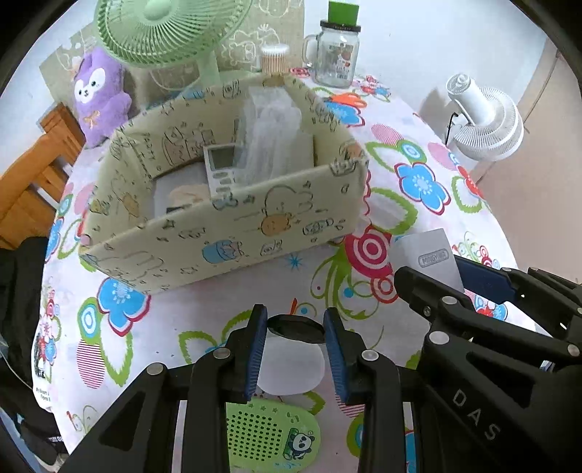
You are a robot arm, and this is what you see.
Checking: how far is the remote control at (x=222, y=167) from my camera right now? Roughly is fine. Answer: 198 mm
Using depth, how far is pixel (x=395, y=348) from the cream cartoon-print box at (x=226, y=226)? Roughly is fine. Answer: 169 mm
What depth does the camera see the green perforated card at (x=271, y=437) at? Roughly is fine. Answer: 133 mm
I'm wondering how far the green perforated card at (x=271, y=437) is from the remote control at (x=222, y=167). Roughly is fine. Answer: 243 mm
Please determine how far apart pixel (x=129, y=329) and pixel (x=280, y=108) are. Roughly is fine. Answer: 236 mm
